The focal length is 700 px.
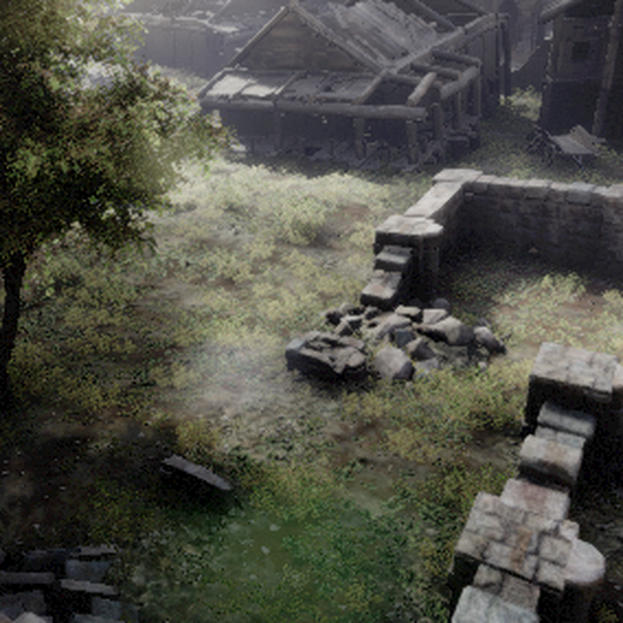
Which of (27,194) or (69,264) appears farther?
(69,264)

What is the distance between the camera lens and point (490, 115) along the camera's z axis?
143ft

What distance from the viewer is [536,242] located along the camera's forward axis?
23.2 metres

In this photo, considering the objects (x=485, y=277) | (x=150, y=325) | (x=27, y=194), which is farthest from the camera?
(x=485, y=277)

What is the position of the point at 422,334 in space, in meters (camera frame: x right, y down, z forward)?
(2.52, 0.47, 17.66)

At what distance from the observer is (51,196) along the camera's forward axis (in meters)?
11.3

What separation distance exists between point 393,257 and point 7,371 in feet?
33.8

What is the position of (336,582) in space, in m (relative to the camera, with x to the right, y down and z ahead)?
(0.28, 4.00, 11.09)

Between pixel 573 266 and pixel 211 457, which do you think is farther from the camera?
pixel 573 266

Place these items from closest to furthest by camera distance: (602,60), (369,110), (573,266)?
(573,266), (369,110), (602,60)

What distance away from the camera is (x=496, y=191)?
75.5ft

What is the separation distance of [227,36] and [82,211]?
35.3 metres

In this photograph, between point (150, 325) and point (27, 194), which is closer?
point (27, 194)

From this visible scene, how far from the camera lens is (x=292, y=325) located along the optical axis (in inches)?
712

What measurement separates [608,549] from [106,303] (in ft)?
41.3

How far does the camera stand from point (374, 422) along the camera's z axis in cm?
1481

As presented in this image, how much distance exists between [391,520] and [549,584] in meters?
3.22

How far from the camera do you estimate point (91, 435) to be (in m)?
13.3

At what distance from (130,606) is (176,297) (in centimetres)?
1041

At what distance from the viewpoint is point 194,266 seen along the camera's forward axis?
2071 cm

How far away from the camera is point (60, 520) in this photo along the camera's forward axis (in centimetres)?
1133

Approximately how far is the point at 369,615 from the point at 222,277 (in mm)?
11918

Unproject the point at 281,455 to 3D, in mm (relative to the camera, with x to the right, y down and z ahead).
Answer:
(-656, 2655, 13591)
